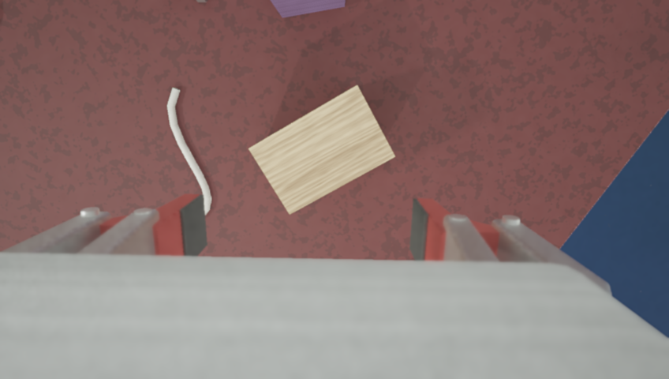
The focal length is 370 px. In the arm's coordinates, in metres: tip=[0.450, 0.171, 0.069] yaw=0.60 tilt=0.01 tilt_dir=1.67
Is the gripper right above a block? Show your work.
Block: at (323, 150)
Going straight down, the gripper lands at: (321, 161)
Error right in the picture ≈ 0.001 m
Error up in the picture ≈ 0.008 m
Picture right, in the arm's axes = (cos(yaw), sin(yaw)) = (cos(0.60), sin(0.60)) = (0.825, 0.565)
Picture up, in the arm's axes = (-sin(yaw), cos(yaw)) = (-0.565, 0.825)
Move = error right * picture right + error up * picture up = 0.001 * (0.825, 0.565) + 0.008 * (-0.565, 0.825) = (-0.004, 0.007) m
Goal = tip + move = (0.450, 0.171) + (-0.004, 0.007) = (0.446, 0.178) m
Distance to move = sqrt((-0.004)^2 + 0.007^2) = 0.008 m
Lined up (within 0.02 m)? 0.008 < 0.02, so yes
